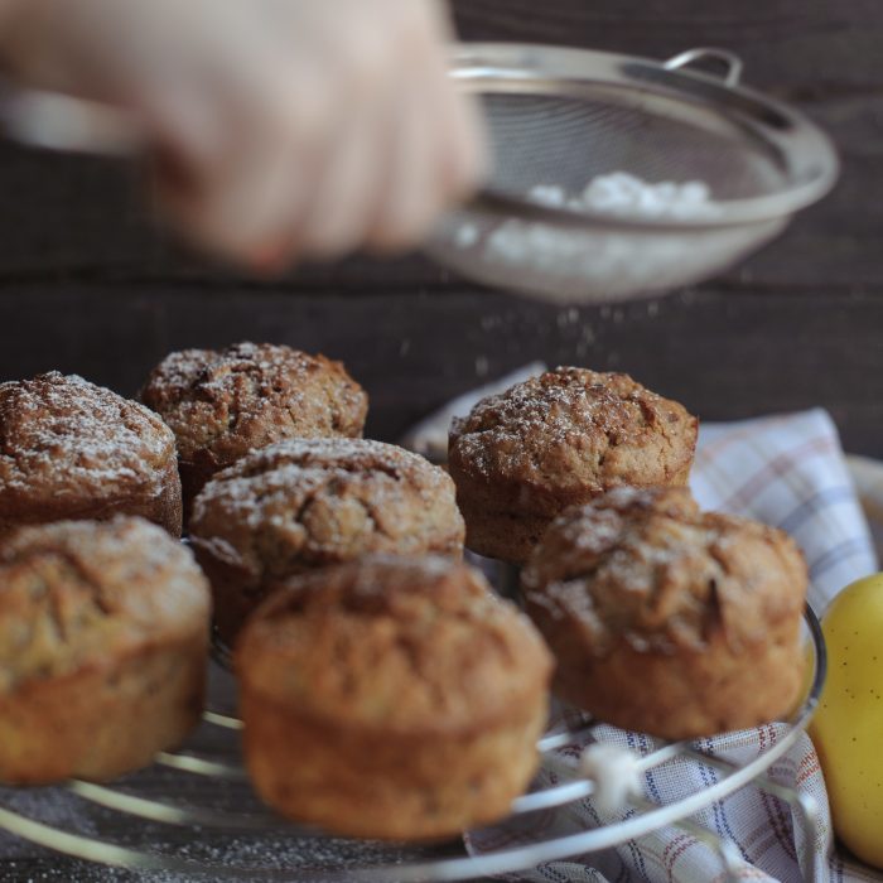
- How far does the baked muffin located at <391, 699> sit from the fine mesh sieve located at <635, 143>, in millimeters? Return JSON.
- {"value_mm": 263}
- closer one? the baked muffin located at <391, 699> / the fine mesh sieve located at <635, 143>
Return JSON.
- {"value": "baked muffin"}
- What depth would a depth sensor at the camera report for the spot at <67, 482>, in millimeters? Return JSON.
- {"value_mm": 490}
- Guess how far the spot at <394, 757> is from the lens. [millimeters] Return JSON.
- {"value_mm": 398}
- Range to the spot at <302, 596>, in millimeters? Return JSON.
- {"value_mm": 426}
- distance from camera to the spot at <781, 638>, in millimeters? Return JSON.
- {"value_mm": 455}
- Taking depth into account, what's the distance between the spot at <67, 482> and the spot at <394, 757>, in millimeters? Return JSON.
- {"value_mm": 146}
